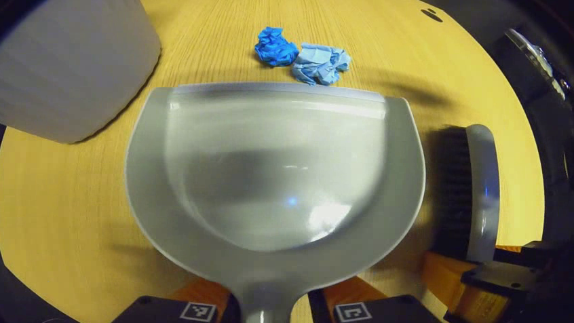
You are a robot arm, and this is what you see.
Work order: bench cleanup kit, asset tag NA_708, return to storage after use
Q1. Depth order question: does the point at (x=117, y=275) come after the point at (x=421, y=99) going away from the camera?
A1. no

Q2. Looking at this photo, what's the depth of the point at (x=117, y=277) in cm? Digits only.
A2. 12.6

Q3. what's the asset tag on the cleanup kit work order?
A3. The asset tag is NA_708.

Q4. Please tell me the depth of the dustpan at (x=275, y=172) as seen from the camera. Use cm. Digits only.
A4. 14.6

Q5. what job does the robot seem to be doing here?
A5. sweeping up crumpled scraps

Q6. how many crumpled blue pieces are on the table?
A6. two

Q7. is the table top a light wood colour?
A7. yes, light wood

